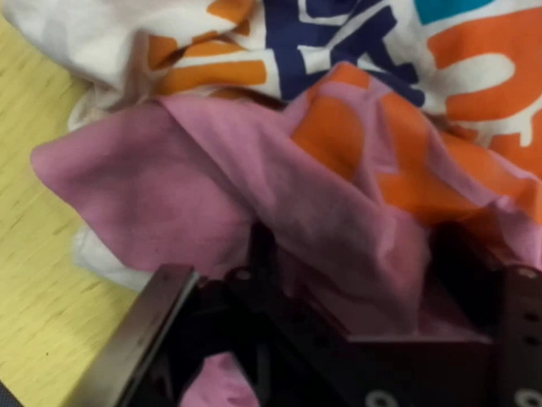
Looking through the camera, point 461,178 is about 14 cm away.
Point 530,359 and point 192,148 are 12 cm apart.
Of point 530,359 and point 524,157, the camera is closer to point 530,359.
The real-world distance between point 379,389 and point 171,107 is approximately 11 cm.
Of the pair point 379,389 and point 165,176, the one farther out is point 165,176.
